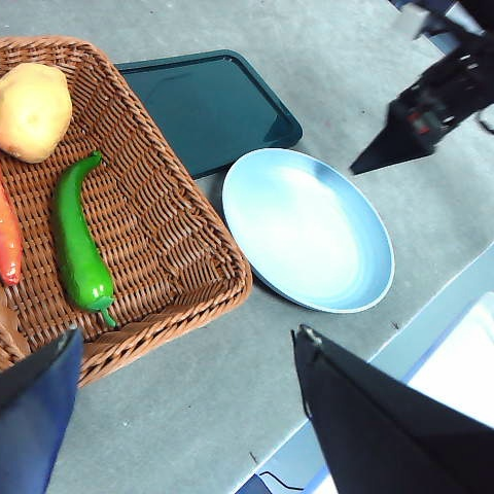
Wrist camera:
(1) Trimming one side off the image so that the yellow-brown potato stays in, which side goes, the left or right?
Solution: right
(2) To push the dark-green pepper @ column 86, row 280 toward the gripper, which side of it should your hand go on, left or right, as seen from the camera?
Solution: left
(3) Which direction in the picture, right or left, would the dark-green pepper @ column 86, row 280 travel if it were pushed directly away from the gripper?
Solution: left
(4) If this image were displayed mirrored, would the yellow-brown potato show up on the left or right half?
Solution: right
